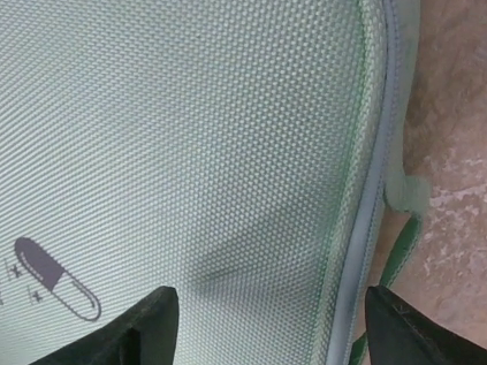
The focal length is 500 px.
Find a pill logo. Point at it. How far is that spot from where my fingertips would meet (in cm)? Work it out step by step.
Where the fingertips would meet: at (271, 295), depth: about 15.0 cm
Pill logo: at (55, 276), depth: about 18.0 cm
Ahead = object depth - fingertip depth = 18.0 - 15.0 = 3.0 cm
Right of the fingertips: about -7.8 cm
Down from the fingertips: about -0.3 cm
Straight-line distance = sqrt(ahead^2 + right^2 + down^2) = sqrt(3.0^2 + (-7.8)^2 + (-0.3)^2) = 8.4 cm
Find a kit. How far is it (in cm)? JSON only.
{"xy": [126, 132], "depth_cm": 14.1}
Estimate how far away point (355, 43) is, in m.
0.110
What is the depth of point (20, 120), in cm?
15.2
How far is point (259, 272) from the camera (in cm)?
14.7
